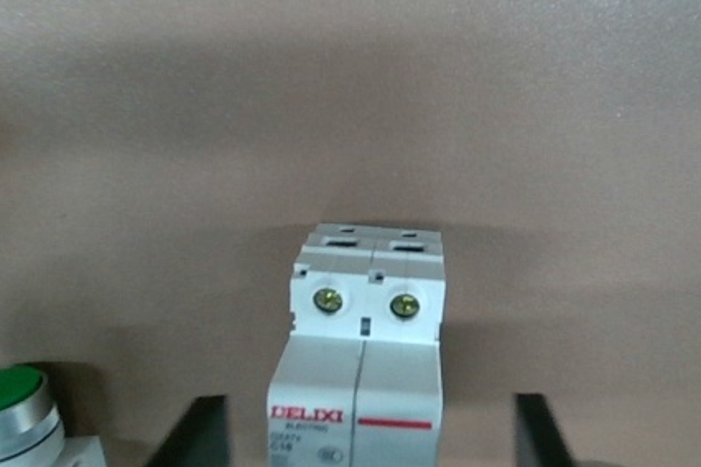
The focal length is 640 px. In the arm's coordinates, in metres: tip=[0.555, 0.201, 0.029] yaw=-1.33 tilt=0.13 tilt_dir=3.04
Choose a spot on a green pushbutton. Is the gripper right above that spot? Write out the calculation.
Green pushbutton: at (0, 425)
Going straight down, the gripper lands at: (369, 418)
Offset right in the image ≈ -0.106 m
Offset up in the image ≈ -0.010 m
Image right, in the arm's axes = (cos(yaw), sin(yaw)) = (cos(-1.33), sin(-1.33)) = (0.238, -0.971)
Image up, in the arm's axes = (-sin(yaw), cos(yaw)) = (0.971, 0.238)
Move = offset right × image right + offset up × image up = -0.106 × (0.238, -0.971) + (-0.010) × (0.971, 0.238) = (-0.035, 0.101) m
New position = tip + move = (0.555, 0.201) + (-0.035, 0.101) = (0.520, 0.302) m
Length of the move = √((-0.035)² + 0.101²) = 0.107 m
Lined up (within 0.02 m)? 0.107 ≥ 0.02, so no
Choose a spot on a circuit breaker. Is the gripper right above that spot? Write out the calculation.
Circuit breaker: at (364, 406)
Going straight down, the gripper lands at: (369, 418)
Offset right in the image ≈ 0.002 m
Offset up in the image ≈ 0.021 m
Image right, in the arm's axes = (cos(yaw), sin(yaw)) = (cos(-1.33), sin(-1.33)) = (0.238, -0.971)
Image up, in the arm's axes = (-sin(yaw), cos(yaw)) = (0.971, 0.238)
Move = offset right × image right + offset up × image up = 0.002 × (0.238, -0.971) + 0.021 × (0.971, 0.238) = (0.021, 0.003) m
New position = tip + move = (0.555, 0.201) + (0.021, 0.003) = (0.576, 0.204) m
Length of the move = √(0.021² + 0.003²) = 0.021 m
Lined up (within 0.02 m)? 0.021 ≥ 0.02, so no
